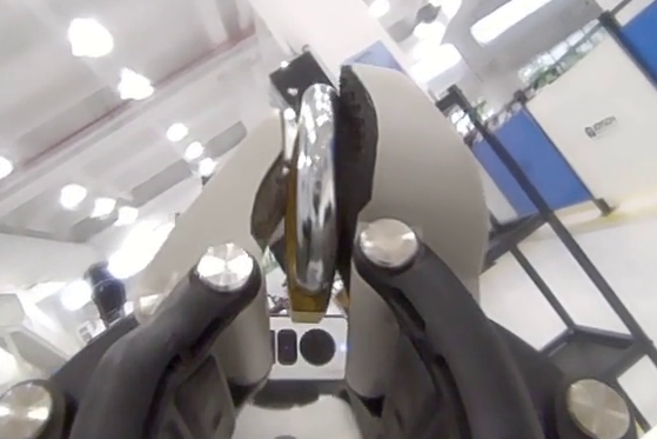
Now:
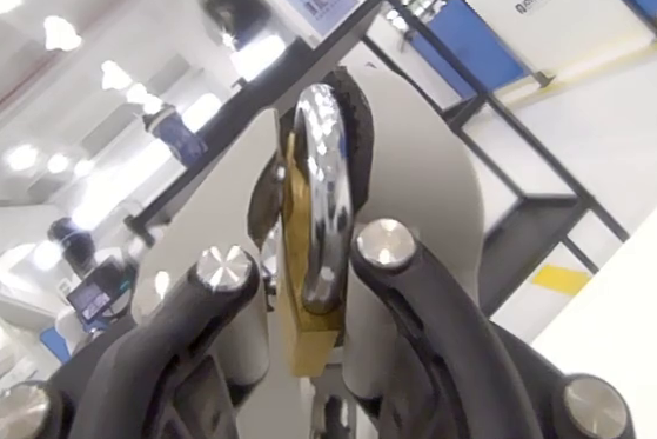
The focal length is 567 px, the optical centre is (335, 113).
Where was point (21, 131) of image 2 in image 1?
[79, 169]
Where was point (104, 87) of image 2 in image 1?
[165, 141]
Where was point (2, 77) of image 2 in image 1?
[74, 115]
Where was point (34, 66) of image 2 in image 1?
[104, 110]
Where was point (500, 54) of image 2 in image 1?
[563, 174]
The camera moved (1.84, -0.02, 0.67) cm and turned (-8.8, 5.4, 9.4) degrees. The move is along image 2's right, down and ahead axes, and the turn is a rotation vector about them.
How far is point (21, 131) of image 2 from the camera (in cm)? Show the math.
In image 1: (79, 169)
Lens distortion: small
Corrected for the turn = (79, 169) rotated by (8.8, -5.4, -9.4) degrees = (21, 130)
Disparity in y = 130 − 131 = -1 px, too small to triangulate
Estimated depth ≈ 684.9 cm
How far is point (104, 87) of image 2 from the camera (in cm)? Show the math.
In image 1: (165, 141)
Lens distortion: small
Corrected for the turn = (165, 141) rotated by (8.8, -5.4, -9.4) degrees = (105, 86)
Disparity in x = 105 − 104 = 1 px, too small to triangulate
Estimated depth ≈ 702.5 cm
